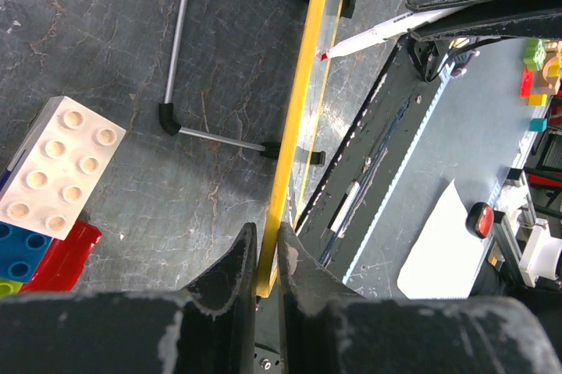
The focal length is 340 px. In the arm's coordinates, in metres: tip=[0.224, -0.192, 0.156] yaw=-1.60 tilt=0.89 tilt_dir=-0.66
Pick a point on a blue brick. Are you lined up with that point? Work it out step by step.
Blue brick: pixel (5, 249)
Spot straight below the gripper: (156, 181)
Error right in the picture ≈ -0.097 m
Error up in the picture ≈ -0.015 m
Picture right, in the arm's axes = (cos(yaw), sin(yaw)) = (cos(-1.60), sin(-1.60)) = (-0.029, -1.000)
Picture up, in the arm's axes = (-sin(yaw), cos(yaw)) = (1.000, -0.029)
Move = error right · picture right + error up · picture up = -0.097 · (-0.029, -1.000) + (-0.015) · (1.000, -0.029) = (-0.012, 0.097) m
Target = tip + move = (0.224, -0.192) + (-0.012, 0.097) = (0.212, -0.095) m
Distance to move = √((-0.012)² + 0.097²) = 0.098 m
Lined up (within 0.02 m)? 0.098 ≥ 0.02, so no
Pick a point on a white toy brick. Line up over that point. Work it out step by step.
White toy brick: pixel (69, 146)
Spot straight below the gripper: (156, 181)
Error right in the picture ≈ -0.065 m
Error up in the picture ≈ 0.036 m
Picture right, in the arm's axes = (cos(yaw), sin(yaw)) = (cos(-1.60), sin(-1.60)) = (-0.029, -1.000)
Picture up, in the arm's axes = (-sin(yaw), cos(yaw)) = (1.000, -0.029)
Move = error right · picture right + error up · picture up = -0.065 · (-0.029, -1.000) + 0.036 · (1.000, -0.029) = (0.038, 0.064) m
Target = tip + move = (0.224, -0.192) + (0.038, 0.064) = (0.262, -0.128) m
Distance to move = √(0.038² + 0.064²) = 0.074 m
Lined up to begin with (within 0.02 m)? 0.074 ≥ 0.02, so no
